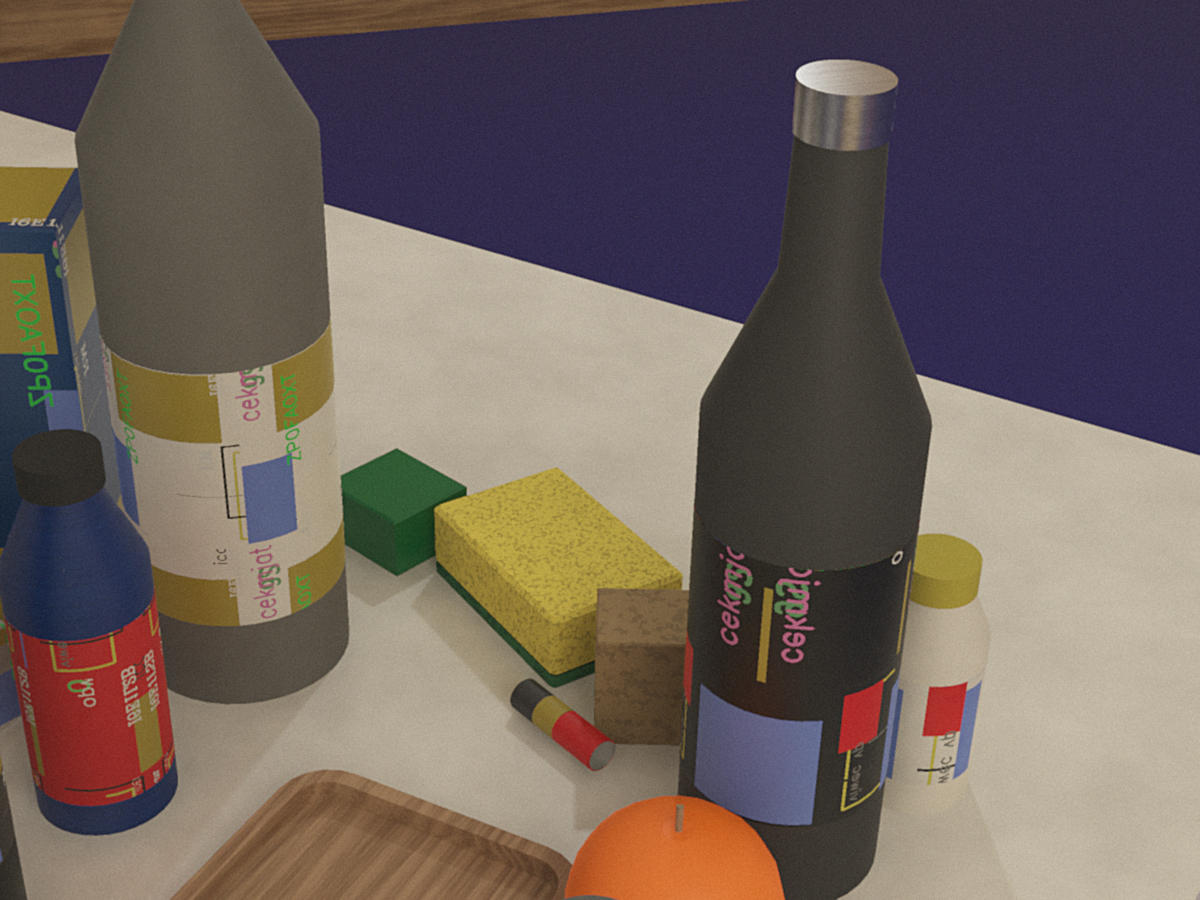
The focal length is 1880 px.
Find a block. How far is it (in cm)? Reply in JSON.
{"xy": [394, 509], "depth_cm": 84.3}
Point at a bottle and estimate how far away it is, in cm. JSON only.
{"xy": [809, 514], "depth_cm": 59.1}
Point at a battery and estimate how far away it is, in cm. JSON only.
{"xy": [562, 724], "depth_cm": 74.6}
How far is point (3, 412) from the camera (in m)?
0.75
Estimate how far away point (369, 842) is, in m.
0.70
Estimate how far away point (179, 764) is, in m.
0.74
